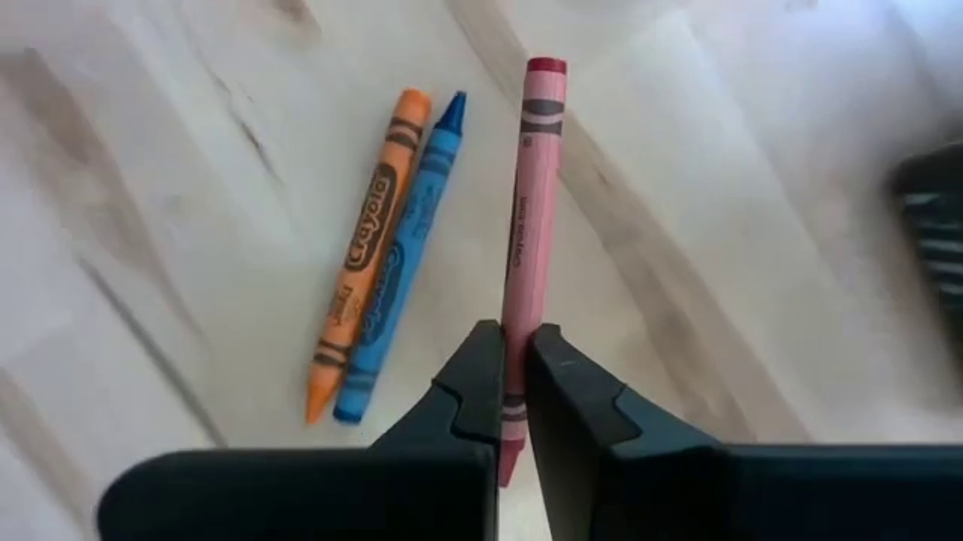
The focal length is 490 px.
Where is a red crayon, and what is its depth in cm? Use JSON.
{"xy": [543, 99], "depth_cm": 9.1}
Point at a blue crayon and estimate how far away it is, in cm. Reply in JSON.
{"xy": [402, 257], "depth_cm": 12.7}
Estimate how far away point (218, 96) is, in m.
0.128
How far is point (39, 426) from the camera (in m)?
0.130
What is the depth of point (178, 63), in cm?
12.7
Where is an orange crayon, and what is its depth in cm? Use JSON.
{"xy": [413, 110], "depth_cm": 12.5}
